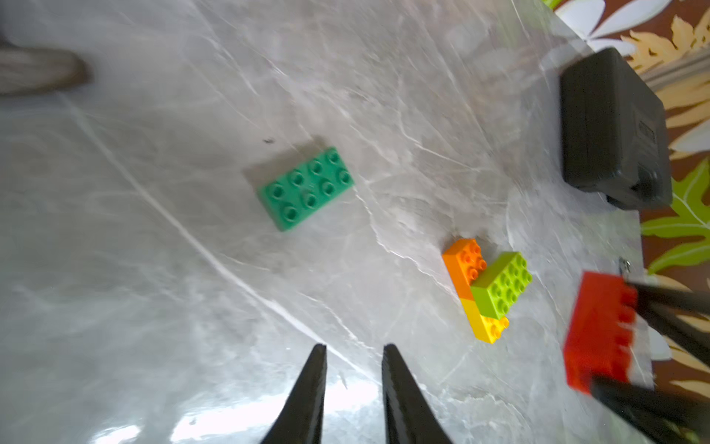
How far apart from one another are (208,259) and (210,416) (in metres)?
0.090

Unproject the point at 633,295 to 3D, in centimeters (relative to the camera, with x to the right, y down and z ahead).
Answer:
(16.5, 4.2, 14.6)

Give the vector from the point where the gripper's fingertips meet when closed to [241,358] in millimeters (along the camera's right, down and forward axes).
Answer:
(-74, 35, 69)

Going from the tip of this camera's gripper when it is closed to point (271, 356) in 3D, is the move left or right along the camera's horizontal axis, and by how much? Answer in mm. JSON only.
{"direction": "left", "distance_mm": 57}

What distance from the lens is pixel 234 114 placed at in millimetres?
175

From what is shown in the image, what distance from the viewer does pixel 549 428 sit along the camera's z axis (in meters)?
0.317

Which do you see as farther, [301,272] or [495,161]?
[495,161]

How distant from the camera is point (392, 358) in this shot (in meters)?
0.085

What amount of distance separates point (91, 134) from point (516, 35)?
1.595ft

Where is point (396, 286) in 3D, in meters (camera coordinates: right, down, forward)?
(0.039, 0.057, 0.226)

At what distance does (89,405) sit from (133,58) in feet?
0.603

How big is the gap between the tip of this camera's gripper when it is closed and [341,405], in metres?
0.129

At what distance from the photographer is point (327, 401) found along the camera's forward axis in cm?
18.8

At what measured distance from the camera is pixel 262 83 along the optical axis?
0.186 meters

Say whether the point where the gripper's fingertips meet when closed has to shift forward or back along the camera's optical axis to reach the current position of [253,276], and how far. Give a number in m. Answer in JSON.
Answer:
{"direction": "forward", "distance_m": 0.076}

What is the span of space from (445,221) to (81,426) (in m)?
0.289

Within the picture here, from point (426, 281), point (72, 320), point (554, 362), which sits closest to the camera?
point (72, 320)

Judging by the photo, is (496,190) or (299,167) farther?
(496,190)

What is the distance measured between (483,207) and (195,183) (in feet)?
0.939

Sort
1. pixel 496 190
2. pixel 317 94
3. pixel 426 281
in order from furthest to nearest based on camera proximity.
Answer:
pixel 496 190
pixel 426 281
pixel 317 94

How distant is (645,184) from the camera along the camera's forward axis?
1.362ft

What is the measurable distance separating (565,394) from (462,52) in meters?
0.444

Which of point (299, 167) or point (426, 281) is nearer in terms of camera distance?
point (299, 167)

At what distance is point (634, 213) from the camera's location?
0.521 m

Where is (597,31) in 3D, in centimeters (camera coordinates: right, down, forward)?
(47.4, -34.2, 48.3)

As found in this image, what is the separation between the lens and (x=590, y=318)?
0.142m

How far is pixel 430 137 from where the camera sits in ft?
0.859
